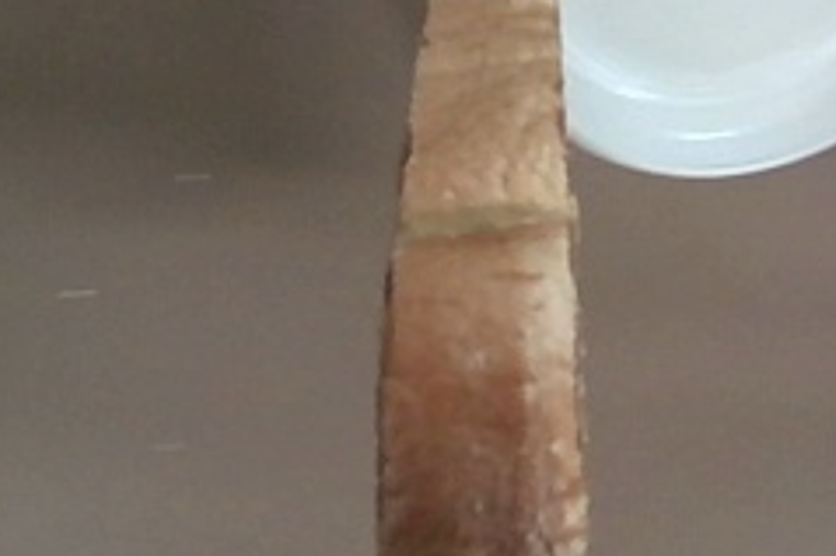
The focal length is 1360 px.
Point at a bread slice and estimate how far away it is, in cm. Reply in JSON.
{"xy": [484, 498], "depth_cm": 11.9}
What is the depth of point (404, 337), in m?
0.12
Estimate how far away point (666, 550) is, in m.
0.60
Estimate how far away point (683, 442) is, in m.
0.57
